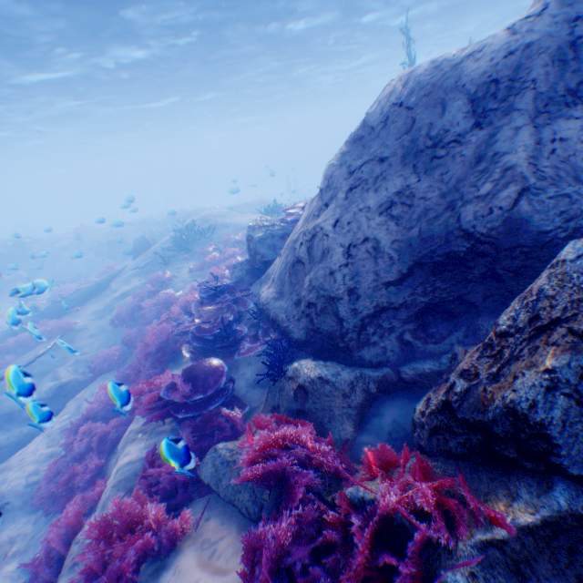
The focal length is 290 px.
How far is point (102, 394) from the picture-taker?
315 inches

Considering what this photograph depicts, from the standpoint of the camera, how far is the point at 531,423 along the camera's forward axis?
2.09 metres

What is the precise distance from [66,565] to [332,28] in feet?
90.1

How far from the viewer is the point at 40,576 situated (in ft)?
14.9

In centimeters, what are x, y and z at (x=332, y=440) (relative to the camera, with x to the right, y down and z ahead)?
(50, 185, 363)

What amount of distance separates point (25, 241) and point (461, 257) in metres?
32.6

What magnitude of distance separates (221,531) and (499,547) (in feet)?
9.44

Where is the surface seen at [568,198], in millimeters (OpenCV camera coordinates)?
(2888, -972, 3035)

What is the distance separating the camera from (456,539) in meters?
2.12

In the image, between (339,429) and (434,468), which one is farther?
(339,429)

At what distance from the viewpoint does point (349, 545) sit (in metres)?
2.46

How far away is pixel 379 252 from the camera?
4426mm

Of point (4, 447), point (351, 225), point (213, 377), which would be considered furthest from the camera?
point (4, 447)

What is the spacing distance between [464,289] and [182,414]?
15.7ft

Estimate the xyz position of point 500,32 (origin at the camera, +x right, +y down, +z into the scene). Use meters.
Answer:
(2.77, -3.43, 3.86)

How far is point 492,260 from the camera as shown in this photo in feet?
12.0

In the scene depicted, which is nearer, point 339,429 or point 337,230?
point 339,429

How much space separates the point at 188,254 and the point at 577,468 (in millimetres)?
16224

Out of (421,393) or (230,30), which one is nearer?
(421,393)

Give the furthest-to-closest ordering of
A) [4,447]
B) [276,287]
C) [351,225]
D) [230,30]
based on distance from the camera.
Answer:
[230,30], [4,447], [276,287], [351,225]

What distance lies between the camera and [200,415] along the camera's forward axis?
16.2ft

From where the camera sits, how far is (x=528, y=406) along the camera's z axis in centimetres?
209

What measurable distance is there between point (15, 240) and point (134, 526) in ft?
98.7
